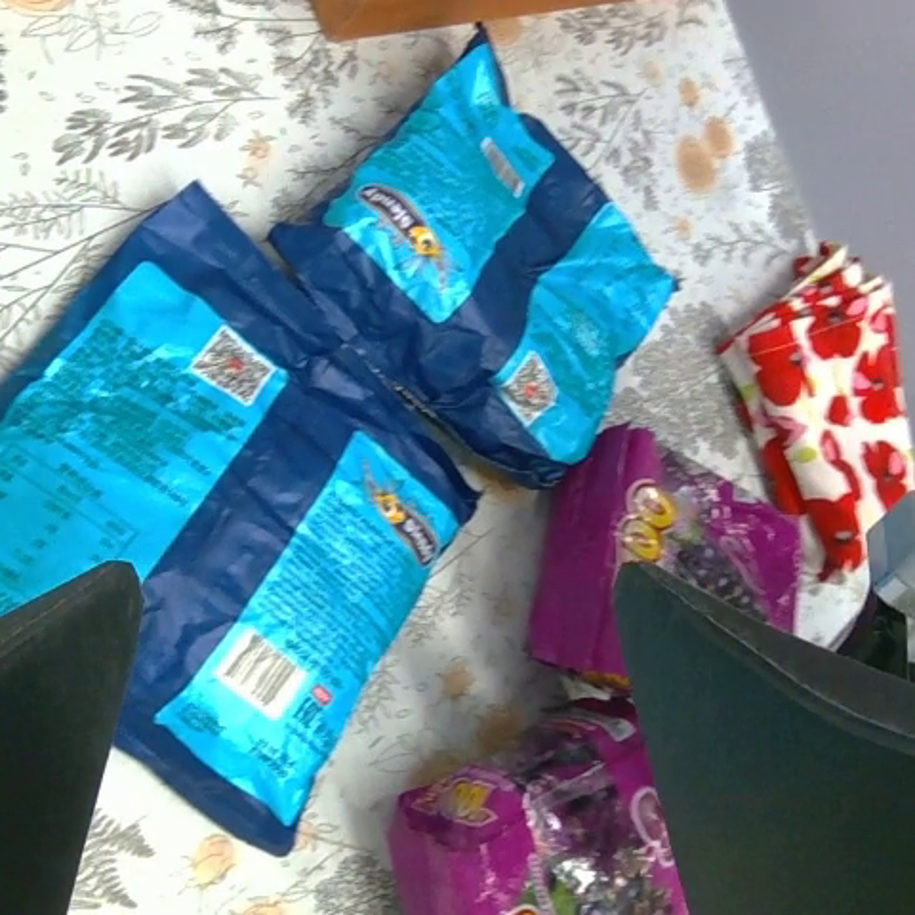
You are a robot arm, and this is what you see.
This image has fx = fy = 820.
If the robot shifts sideways to the camera's left, does it go away from or toward the purple bag at (x=643, y=506)?
[1] toward [2] away from

[2]

Would pulling the blue candy bag at (x=195, y=447) to the left bring it closer to the centre of the photo?
[1] yes [2] no

[2]

